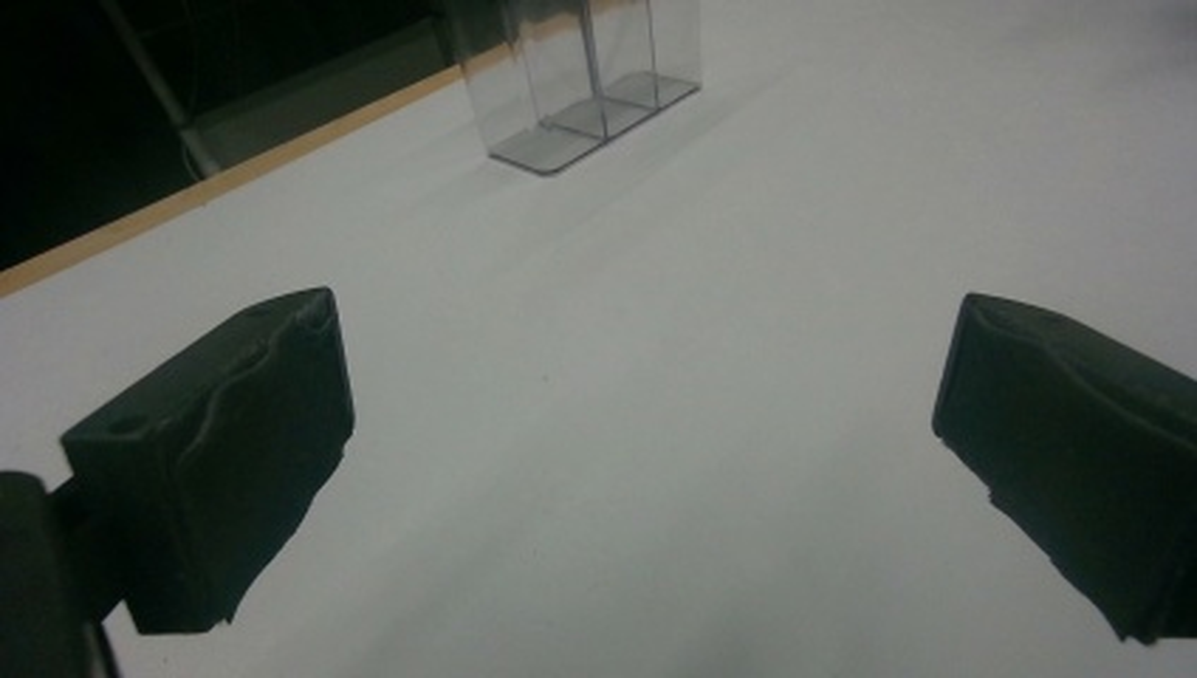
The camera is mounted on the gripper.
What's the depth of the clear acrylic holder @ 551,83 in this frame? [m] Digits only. 0.292
